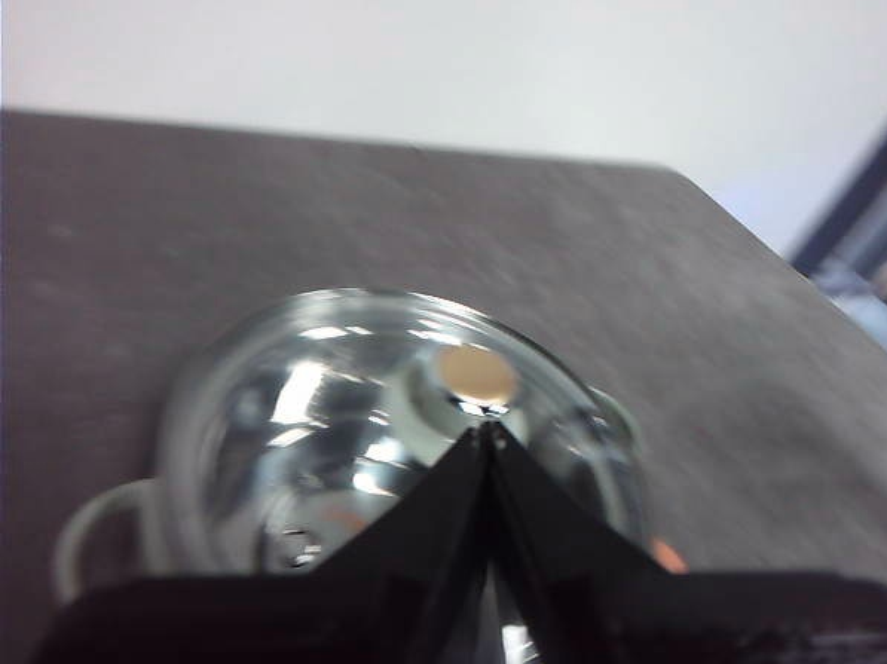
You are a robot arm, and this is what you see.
For alignment with the pot at pixel 190,492, how should the TCP move sideways and vertically in the tool frame? -> Left 120 mm, down 94 mm.
Estimate the left/right move needed to align the gripper with the lid at pixel 349,427. -> Left 76 mm.
how far forward along the approach axis is the pot at pixel 190,492 relative to the finger tips -> 125 mm.
Forward distance along the gripper's pointing direction, fingertips to the lid at pixel 349,427? -> 219 mm.
